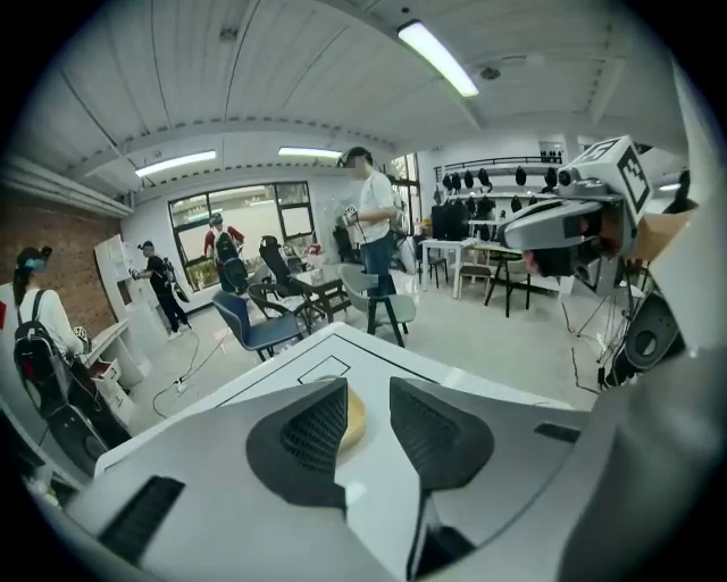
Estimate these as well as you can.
Behind the point at (377,205), at a greater camera distance, sits the point at (377,288), by 0.27 m.
From the lens, the point at (231,359) is about 1.56 m away.
In this image, the depth of the point at (518,296) is roughly 2.04 m.
Of the point at (326,167) and the point at (356,305), the one in front from the camera's view is the point at (356,305).
From where the picture was taken, the point at (206,318) is about 2.62 m away.
